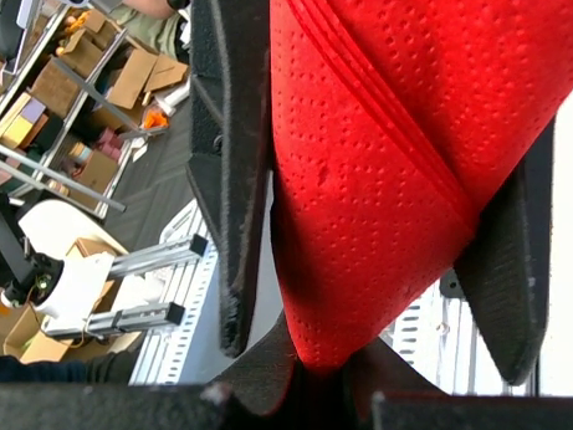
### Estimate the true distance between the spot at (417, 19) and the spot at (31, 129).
409.8 centimeters.

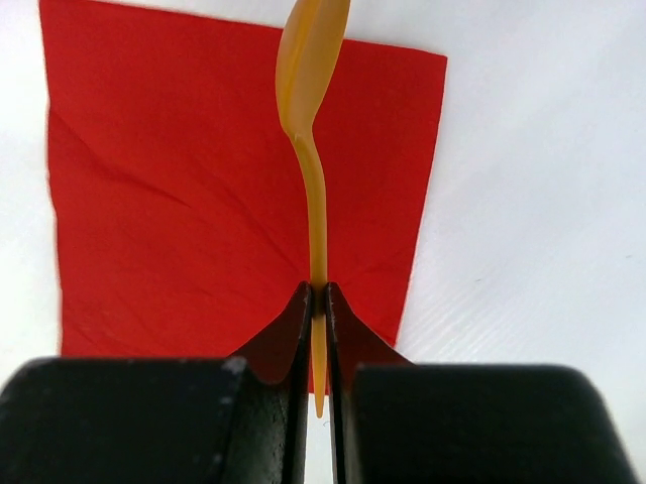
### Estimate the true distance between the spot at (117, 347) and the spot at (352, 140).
18.6 centimeters.

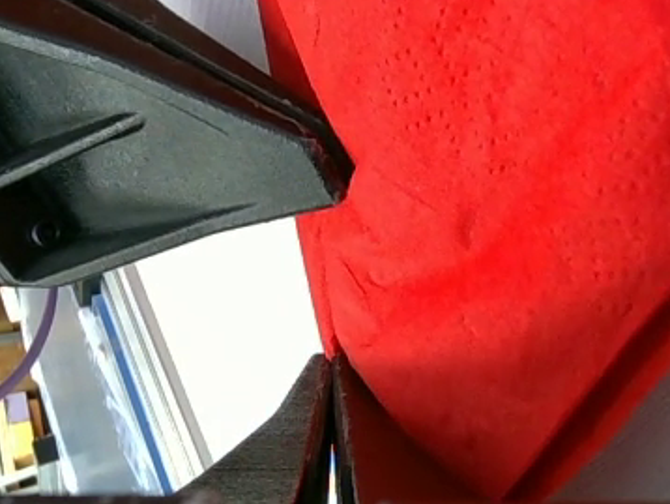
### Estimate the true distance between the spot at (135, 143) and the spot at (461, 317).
6.7 centimeters.

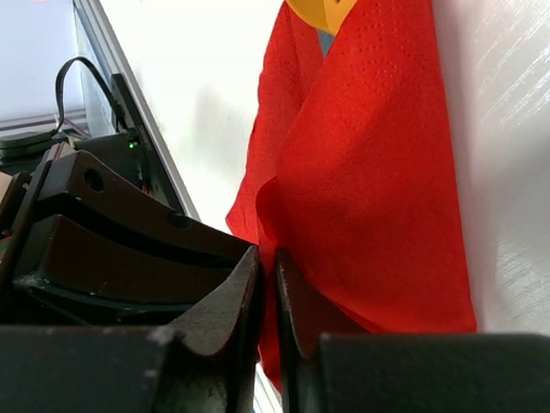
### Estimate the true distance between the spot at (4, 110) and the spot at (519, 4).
75.5 centimeters.

